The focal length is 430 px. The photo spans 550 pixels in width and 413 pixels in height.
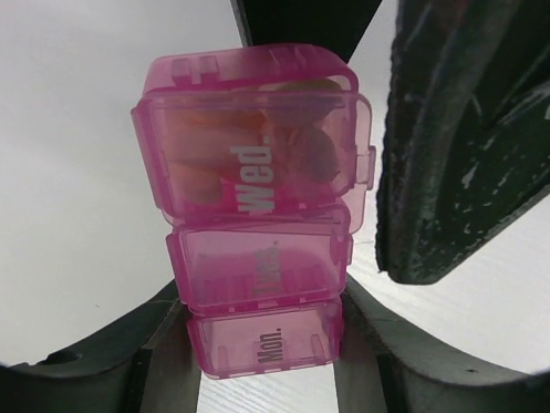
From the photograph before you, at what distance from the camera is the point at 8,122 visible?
244mm

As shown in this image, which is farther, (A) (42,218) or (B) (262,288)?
(A) (42,218)

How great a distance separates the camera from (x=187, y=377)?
0.357 feet

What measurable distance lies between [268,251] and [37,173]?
0.206 metres

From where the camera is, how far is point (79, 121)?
0.795 ft

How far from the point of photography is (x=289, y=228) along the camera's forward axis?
90mm

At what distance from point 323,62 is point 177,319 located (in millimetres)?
63

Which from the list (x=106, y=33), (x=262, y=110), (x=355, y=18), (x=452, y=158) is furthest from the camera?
(x=106, y=33)

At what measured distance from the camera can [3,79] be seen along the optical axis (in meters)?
0.242

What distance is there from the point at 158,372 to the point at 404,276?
0.049 metres

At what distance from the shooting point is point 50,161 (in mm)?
245

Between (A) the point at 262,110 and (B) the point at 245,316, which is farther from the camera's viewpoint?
(B) the point at 245,316

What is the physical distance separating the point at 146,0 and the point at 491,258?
238 millimetres

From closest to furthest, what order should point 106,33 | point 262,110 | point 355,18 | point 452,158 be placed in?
1. point 452,158
2. point 262,110
3. point 355,18
4. point 106,33

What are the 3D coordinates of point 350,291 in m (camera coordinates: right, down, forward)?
(0.020, 0.023, 0.117)

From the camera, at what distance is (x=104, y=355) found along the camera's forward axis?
74mm

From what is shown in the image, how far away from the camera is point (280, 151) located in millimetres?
79

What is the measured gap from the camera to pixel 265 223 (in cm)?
8.8

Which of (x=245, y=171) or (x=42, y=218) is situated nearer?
(x=245, y=171)

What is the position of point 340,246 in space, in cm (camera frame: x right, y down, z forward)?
(1.4, 0.9, 9.5)

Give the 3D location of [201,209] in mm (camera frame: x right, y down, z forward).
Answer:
(-14, 1, 84)

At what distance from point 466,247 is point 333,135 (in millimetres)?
30

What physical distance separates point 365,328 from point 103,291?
199mm
